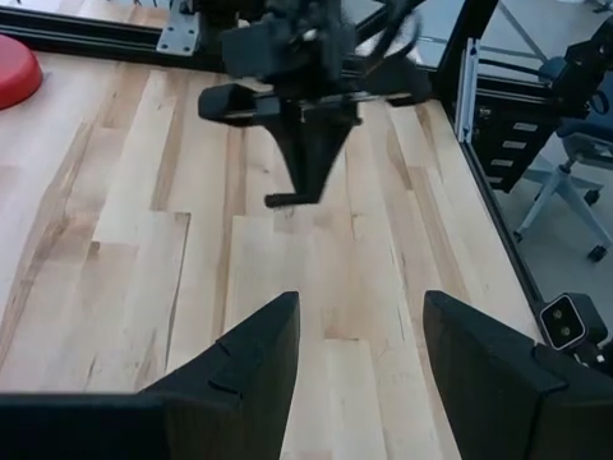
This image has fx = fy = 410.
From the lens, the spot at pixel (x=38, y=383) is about 31.6 cm away.
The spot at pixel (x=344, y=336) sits 37.6 cm from the camera.
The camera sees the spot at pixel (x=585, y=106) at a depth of 69.7 cm.
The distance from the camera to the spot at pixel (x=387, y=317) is 39.6 cm.
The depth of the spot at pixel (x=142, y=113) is 53.7 cm.
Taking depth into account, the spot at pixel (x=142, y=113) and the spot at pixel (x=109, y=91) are 6.3 cm apart.
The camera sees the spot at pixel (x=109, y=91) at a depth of 55.5 cm.
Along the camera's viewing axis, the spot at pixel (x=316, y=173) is 33.4 cm out.
